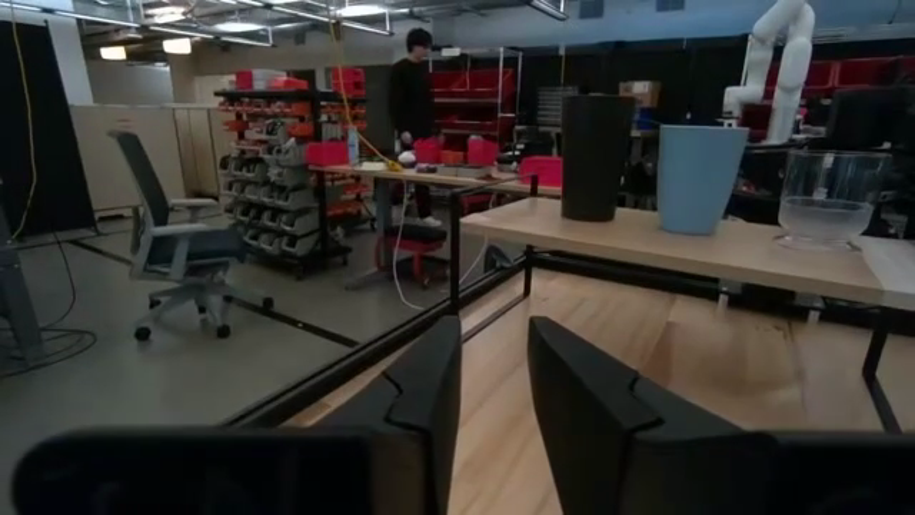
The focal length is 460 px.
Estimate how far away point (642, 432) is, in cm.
5.9
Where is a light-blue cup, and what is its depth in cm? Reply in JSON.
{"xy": [701, 149], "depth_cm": 43.4}
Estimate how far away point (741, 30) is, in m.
3.690
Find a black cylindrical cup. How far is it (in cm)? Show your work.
Location: (598, 115)
Endpoints: (564, 158), (626, 158)
Size in the image = 626 - 564 = 62 px
True size ≈ 6.4 cm
Distance from the camera = focal length · true size / size in the image = 460 · 6.4 / 62 = 47.5 cm
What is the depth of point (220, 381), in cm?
190.0
